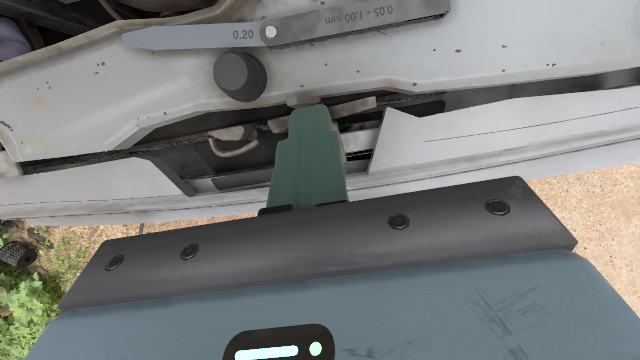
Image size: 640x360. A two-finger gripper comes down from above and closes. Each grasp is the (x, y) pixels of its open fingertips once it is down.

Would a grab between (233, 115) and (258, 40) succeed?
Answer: Yes

